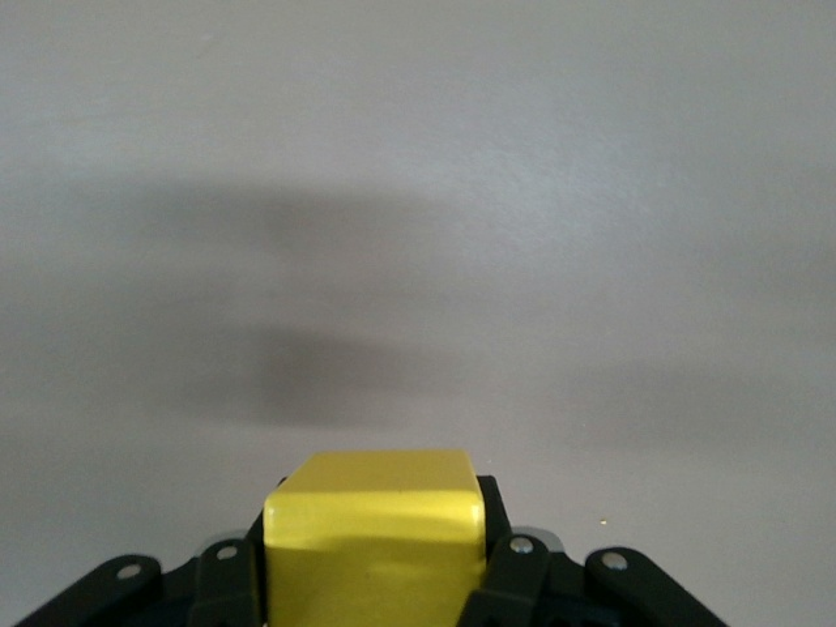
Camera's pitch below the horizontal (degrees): 78
